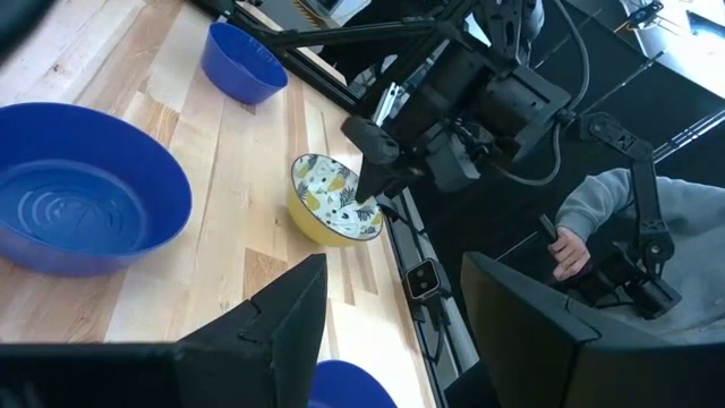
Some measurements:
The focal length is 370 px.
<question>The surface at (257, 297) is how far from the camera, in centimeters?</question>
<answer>7.5 cm.</answer>
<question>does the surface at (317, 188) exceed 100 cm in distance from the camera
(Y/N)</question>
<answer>N.</answer>
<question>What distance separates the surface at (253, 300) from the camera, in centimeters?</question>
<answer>7.4 cm.</answer>
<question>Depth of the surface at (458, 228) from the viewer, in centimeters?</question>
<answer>257.7 cm.</answer>
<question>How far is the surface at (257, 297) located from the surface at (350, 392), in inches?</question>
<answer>10.0 in.</answer>
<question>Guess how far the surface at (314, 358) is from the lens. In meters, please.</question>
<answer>0.089 m.</answer>
